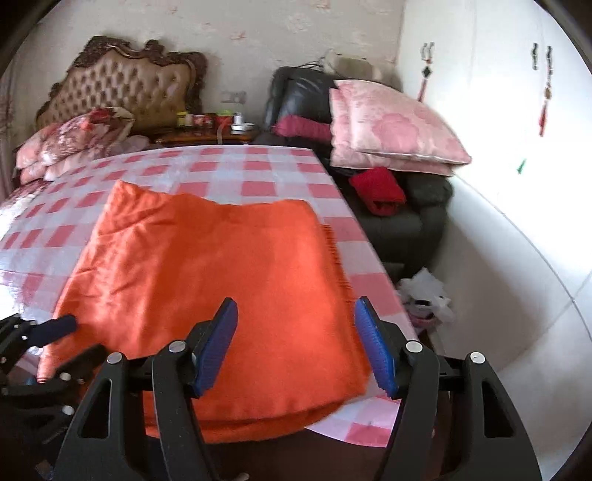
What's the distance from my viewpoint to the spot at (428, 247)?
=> ~86.0 centimeters
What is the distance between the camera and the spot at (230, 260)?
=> ~19.6 centimeters
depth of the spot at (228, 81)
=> ~120.0 centimeters
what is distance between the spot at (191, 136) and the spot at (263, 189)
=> ~102.9 centimeters
